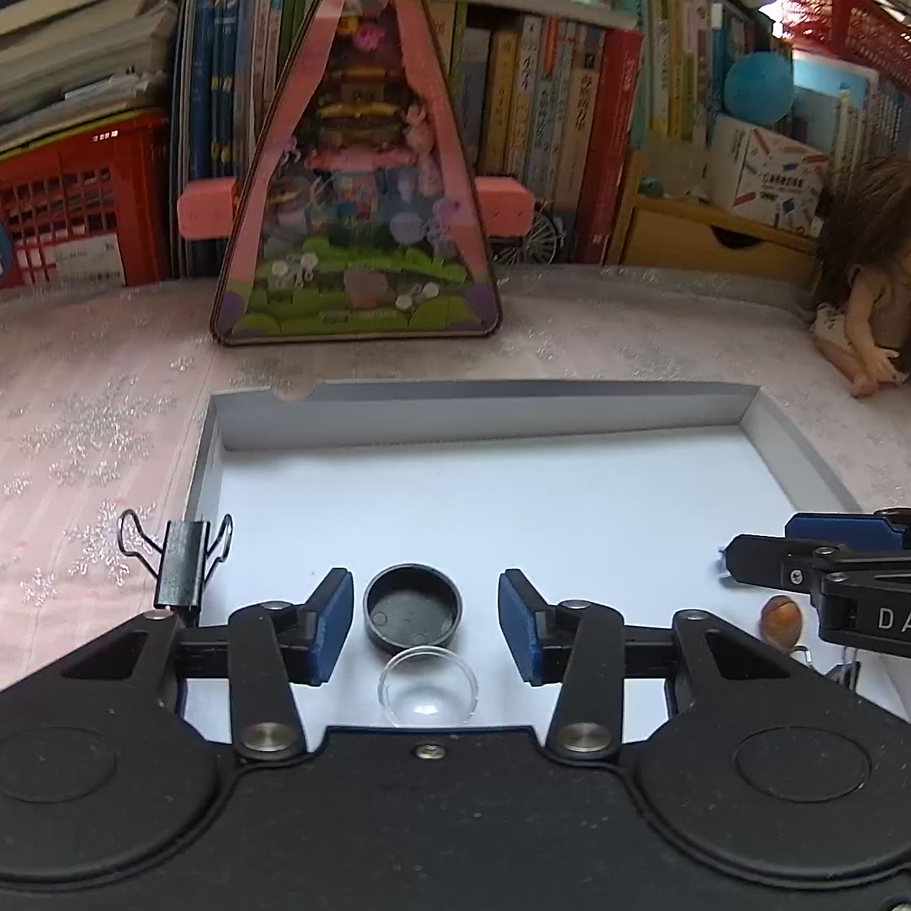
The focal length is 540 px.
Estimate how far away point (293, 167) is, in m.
0.270
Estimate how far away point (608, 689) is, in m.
0.070
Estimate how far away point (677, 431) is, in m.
0.285
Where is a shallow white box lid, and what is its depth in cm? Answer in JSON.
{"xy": [578, 408], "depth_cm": 26.4}
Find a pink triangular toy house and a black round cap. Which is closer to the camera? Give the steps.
Pink triangular toy house: pixel (354, 213), depth ≈ 29.5 cm
Black round cap: pixel (412, 606), depth ≈ 18.1 cm
Depths: 18.1 < 29.5
Answer: black round cap
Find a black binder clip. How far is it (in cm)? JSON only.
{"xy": [181, 560], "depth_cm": 15.6}
